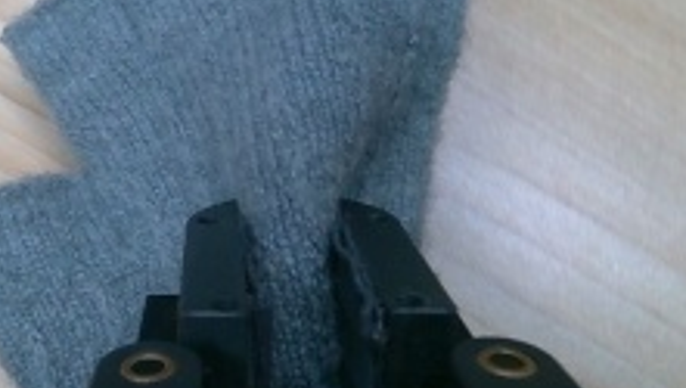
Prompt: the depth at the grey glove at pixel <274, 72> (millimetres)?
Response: Approx. 110 millimetres

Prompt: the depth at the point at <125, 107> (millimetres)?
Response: Approx. 119 millimetres

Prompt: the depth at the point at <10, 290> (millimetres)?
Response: Approx. 106 millimetres

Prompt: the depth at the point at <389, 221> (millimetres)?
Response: Approx. 98 millimetres

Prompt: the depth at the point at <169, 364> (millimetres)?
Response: Approx. 68 millimetres

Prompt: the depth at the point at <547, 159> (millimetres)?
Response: Approx. 150 millimetres

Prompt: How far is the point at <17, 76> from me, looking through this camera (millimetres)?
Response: Approx. 140 millimetres

